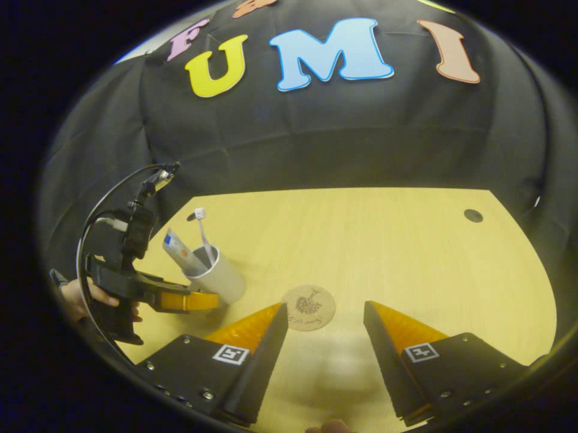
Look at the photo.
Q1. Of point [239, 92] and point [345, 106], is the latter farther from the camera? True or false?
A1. False.

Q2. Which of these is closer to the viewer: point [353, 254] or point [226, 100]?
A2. point [353, 254]

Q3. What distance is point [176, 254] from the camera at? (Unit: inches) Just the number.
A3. 9

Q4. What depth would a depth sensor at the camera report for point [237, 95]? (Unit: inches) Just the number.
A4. 21

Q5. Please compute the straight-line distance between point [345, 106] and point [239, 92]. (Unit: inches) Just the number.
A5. 15

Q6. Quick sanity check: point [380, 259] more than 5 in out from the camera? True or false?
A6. True.

